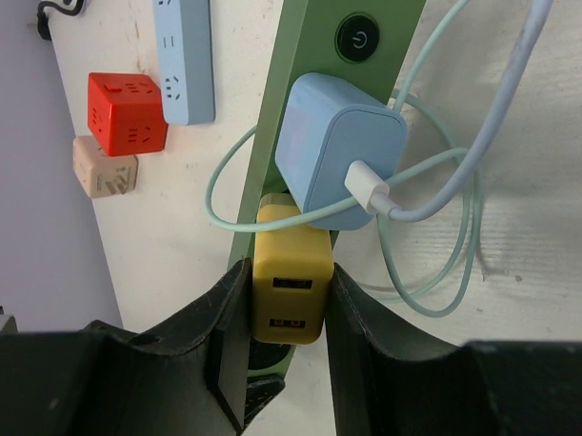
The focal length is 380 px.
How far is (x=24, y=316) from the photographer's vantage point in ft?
1.98

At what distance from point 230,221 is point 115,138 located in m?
0.14

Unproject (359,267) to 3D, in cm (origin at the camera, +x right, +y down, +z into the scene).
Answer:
(4.4, 3.2, 24.3)

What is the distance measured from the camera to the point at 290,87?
0.13 metres

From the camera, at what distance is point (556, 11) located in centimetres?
14.4

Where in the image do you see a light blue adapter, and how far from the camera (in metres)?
(338,148), 0.109 metres

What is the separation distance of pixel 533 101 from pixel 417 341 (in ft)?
0.44

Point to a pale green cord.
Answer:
(435, 282)

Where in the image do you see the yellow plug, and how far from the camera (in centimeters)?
(290, 283), 12.2 centimeters

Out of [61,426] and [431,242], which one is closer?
[61,426]

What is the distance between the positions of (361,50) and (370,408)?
111 millimetres

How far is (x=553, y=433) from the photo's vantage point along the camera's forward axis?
0.03m

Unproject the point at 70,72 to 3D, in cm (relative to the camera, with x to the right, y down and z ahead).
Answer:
(-34.0, -22.3, 57.7)

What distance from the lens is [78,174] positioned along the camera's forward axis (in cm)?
46.1

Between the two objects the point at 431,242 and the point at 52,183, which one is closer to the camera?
the point at 431,242

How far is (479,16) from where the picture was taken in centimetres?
16.3

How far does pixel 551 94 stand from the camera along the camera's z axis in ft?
0.49

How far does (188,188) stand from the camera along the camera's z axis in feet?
1.26

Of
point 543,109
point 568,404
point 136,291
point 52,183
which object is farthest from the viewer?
point 52,183

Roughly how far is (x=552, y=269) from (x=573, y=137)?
0.06 m
